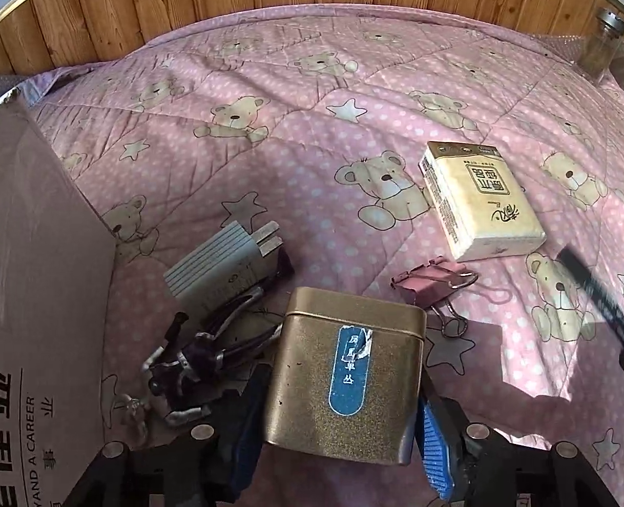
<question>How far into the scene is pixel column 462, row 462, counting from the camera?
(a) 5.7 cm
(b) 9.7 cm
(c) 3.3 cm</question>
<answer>a</answer>
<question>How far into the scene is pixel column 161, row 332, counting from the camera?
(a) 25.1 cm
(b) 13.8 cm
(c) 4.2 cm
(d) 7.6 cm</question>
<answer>b</answer>
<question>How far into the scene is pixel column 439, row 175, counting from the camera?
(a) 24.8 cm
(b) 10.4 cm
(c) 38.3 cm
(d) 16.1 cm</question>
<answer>d</answer>
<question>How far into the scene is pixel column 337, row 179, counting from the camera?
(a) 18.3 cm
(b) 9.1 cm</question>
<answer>a</answer>
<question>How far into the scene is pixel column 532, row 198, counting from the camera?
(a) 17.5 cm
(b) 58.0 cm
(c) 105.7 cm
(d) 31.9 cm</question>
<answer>a</answer>
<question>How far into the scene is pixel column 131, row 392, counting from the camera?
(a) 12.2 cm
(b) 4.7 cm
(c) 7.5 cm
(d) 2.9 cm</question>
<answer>a</answer>
